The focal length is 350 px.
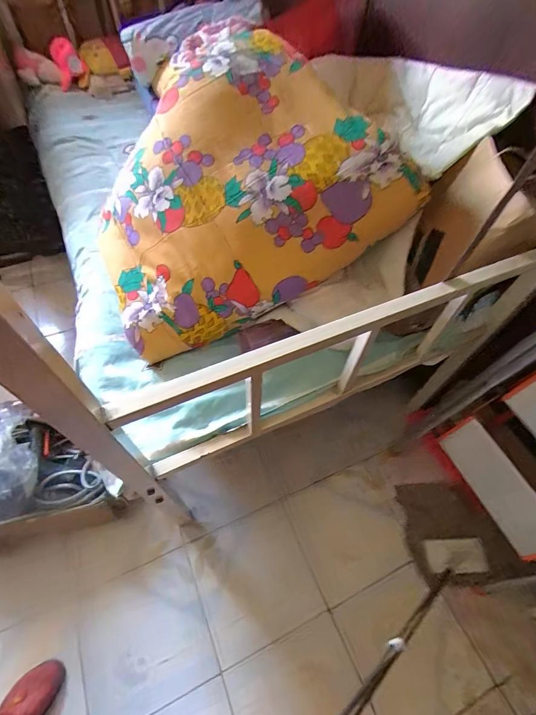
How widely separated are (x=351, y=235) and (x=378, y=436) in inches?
27.48

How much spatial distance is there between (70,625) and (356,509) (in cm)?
80.0

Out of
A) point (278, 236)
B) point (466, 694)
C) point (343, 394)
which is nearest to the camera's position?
point (278, 236)

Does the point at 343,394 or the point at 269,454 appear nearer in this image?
the point at 343,394

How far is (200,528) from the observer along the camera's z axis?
0.981 meters

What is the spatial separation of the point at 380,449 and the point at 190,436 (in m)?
0.694

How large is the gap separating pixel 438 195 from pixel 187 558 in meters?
1.073

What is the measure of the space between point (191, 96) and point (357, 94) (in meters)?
0.463

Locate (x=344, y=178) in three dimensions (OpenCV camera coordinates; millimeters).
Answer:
(136, -319, 619)

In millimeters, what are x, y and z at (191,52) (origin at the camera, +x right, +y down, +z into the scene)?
(-223, -889, 1016)

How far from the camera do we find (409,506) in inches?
40.86

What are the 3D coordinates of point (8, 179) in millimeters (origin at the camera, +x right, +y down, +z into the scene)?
(-867, -595, 1164)

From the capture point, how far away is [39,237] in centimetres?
125.0

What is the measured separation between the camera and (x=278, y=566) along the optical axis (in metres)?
0.978

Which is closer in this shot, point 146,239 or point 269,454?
point 146,239

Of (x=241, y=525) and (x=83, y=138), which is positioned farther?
(x=83, y=138)

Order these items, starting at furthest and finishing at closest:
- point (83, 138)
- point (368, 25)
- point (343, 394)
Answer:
point (83, 138), point (368, 25), point (343, 394)

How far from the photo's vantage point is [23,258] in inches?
51.08

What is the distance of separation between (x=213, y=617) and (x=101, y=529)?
0.374 m

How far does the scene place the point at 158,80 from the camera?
3.613 ft

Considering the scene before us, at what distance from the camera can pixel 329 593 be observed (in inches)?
36.76

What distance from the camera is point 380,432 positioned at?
1121 mm

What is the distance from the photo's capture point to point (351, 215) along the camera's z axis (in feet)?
2.091
